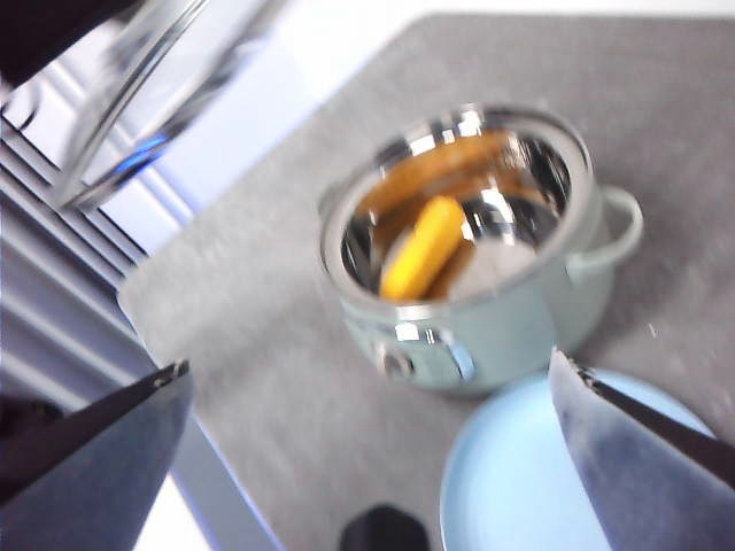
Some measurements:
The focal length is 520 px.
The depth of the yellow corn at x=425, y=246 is 48.5 centimetres.
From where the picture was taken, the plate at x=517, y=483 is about 39.6 centimetres away.
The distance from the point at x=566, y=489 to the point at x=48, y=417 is 44.2 centimetres.
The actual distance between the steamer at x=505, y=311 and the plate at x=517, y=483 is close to 13.7 centimetres.
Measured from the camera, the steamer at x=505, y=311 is 37.0 centimetres away.
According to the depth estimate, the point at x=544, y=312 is 38.2 centimetres from the camera.
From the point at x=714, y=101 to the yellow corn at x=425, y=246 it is 37.1 centimetres.
